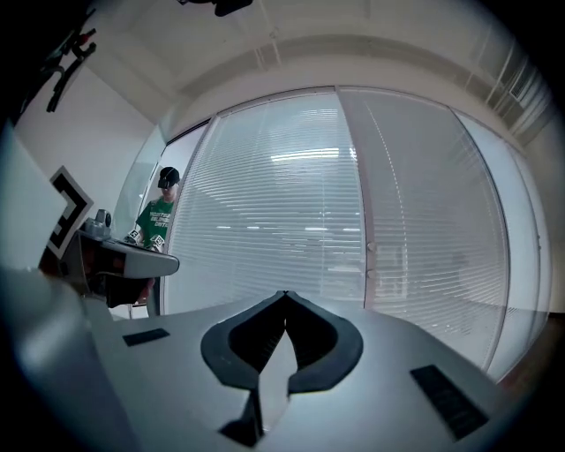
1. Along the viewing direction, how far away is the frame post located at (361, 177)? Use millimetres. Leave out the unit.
460
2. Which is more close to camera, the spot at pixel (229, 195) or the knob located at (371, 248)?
knob located at (371, 248)
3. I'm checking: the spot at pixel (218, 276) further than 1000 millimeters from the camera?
no
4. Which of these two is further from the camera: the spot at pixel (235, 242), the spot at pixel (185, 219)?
spot at pixel (185, 219)
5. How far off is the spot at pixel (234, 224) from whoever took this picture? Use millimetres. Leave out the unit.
559
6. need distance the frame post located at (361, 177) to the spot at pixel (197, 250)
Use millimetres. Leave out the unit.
797
